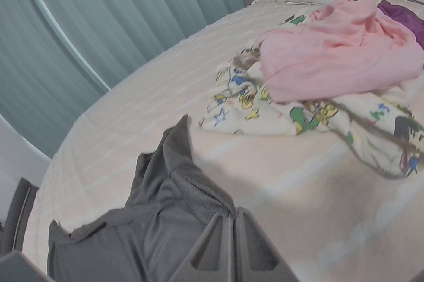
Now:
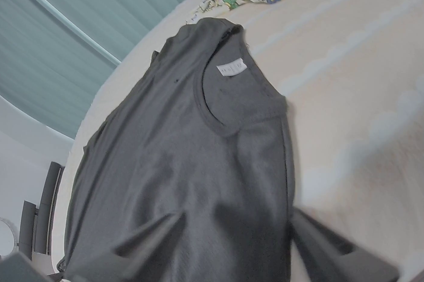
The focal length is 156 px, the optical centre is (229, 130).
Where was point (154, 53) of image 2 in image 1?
[143, 158]
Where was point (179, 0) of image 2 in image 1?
[184, 31]
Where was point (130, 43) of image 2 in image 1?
[122, 69]
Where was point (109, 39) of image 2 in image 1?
[100, 60]
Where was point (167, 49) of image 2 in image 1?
[167, 170]
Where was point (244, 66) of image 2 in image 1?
out of view
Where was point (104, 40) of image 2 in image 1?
[95, 59]
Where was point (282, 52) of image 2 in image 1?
out of view
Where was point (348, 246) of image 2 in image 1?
on the gripper
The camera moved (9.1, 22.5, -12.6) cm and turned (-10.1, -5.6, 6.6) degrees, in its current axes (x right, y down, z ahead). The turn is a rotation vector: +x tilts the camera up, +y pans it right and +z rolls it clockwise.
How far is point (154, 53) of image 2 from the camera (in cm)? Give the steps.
In image 1: (143, 158)
Lens distortion: too large to triangulate
Estimated depth ≈ 37.2 cm
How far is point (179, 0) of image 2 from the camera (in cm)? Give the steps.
In image 1: (184, 31)
Lens distortion: too large to triangulate
Estimated depth ≈ 113.5 cm
